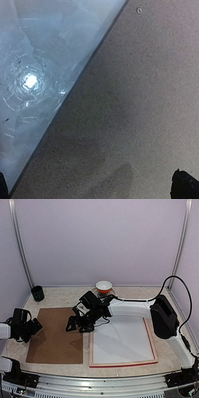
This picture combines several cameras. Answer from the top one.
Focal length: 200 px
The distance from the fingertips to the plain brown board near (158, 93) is 9 centimeters.
